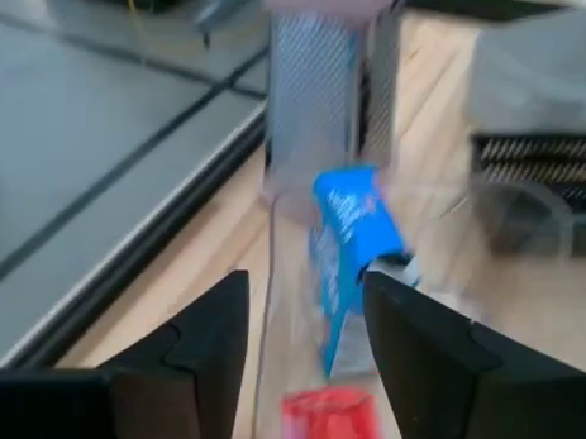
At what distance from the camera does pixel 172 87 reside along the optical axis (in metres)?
2.11

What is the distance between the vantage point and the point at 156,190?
5.312ft

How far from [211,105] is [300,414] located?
78.19 inches

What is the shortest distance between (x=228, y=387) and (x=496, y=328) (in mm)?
283

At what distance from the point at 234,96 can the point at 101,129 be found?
0.66 meters

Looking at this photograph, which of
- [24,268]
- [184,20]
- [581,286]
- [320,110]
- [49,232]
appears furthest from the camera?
[184,20]

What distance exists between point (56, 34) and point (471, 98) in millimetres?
2907

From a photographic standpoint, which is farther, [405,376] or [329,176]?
[329,176]

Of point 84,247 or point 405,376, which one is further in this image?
point 84,247

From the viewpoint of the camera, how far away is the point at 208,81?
2147 millimetres

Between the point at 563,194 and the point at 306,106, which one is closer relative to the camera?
the point at 306,106

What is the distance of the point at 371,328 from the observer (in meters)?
0.10

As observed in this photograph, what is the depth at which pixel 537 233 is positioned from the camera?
1.175ft

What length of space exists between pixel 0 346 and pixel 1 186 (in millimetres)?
764

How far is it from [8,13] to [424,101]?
342.6cm

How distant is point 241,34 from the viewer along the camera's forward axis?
2.49 meters

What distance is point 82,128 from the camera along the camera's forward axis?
1901 millimetres

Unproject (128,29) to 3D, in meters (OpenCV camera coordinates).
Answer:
(-1.055, -1.217, 2.559)

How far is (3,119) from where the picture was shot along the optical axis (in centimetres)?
195.5

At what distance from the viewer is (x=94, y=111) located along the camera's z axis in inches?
78.13

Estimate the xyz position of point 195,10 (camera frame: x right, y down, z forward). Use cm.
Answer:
(-65.7, -140.4, 271.1)

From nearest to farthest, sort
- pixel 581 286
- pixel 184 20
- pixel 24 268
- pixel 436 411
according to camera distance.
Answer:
1. pixel 436 411
2. pixel 581 286
3. pixel 24 268
4. pixel 184 20

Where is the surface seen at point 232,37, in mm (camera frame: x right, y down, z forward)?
(-371, -1106, 2464)
